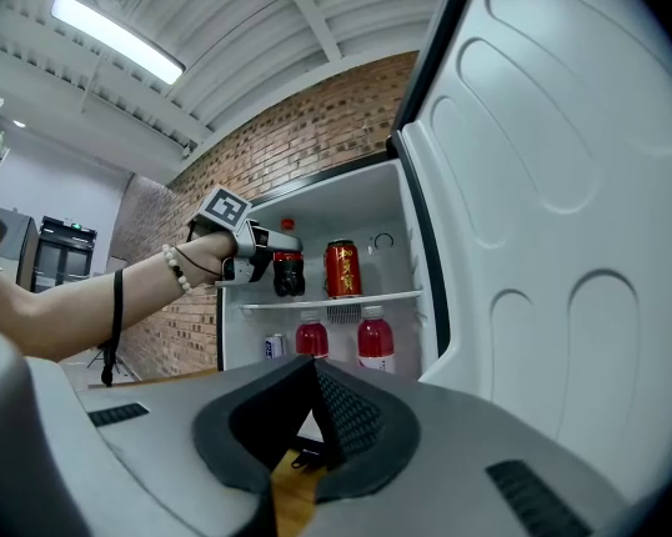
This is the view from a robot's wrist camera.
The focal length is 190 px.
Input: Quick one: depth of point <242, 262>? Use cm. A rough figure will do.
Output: 28 centimetres
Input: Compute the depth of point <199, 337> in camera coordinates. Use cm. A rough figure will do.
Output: 97 centimetres
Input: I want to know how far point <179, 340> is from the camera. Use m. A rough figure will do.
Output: 1.07 metres
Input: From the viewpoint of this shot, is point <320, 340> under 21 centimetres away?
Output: no
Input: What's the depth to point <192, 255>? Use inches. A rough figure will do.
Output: 9 inches
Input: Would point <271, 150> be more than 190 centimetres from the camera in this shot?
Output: no
